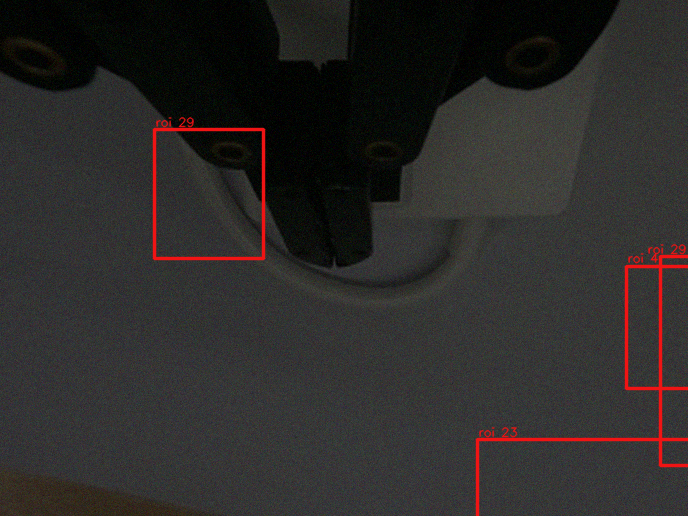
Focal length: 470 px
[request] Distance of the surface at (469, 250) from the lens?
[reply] It's roughly 0.145 meters from the lens.
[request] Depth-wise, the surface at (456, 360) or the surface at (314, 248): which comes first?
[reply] That would be the surface at (314, 248).
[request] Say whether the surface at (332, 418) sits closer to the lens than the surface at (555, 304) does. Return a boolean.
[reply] False
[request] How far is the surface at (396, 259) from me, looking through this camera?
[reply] 0.159 meters or so.
